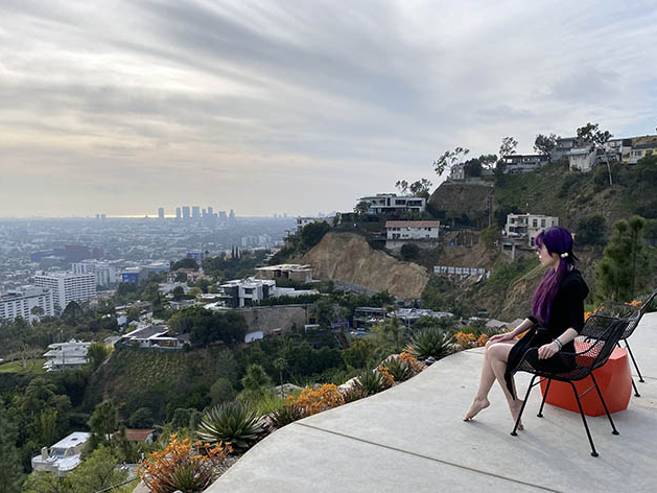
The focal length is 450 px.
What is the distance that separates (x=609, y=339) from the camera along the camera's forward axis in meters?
2.86

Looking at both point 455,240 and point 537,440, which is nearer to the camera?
point 537,440

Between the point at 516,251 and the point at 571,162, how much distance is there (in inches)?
545

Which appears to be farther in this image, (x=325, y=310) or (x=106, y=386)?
(x=325, y=310)

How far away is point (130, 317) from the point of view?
4535 centimetres

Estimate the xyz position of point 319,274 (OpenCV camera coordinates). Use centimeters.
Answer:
(-92, 271, 4365)

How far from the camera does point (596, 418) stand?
10.9 ft

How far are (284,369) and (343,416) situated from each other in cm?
2100

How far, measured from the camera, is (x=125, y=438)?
17254 millimetres

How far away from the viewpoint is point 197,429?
3.54 m

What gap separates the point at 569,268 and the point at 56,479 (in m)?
16.5

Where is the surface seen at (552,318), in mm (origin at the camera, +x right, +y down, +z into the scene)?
(1489, 477, 2980)

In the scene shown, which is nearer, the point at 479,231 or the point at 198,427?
the point at 198,427

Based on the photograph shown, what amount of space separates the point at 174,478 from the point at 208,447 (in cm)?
45

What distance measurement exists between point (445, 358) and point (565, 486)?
2.58 meters

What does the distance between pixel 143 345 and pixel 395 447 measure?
29.1 metres

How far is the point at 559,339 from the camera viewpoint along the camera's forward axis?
2805mm

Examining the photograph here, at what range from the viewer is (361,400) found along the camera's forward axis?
12.6 feet

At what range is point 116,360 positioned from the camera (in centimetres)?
2840

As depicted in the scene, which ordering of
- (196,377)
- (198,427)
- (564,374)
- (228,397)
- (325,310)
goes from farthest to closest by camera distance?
(325,310) → (196,377) → (228,397) → (198,427) → (564,374)

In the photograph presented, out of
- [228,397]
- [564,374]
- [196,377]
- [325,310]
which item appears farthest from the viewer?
[325,310]

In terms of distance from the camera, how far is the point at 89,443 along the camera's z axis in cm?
1767

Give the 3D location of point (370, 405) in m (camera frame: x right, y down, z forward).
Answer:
(0.34, 1.32, 3.69)
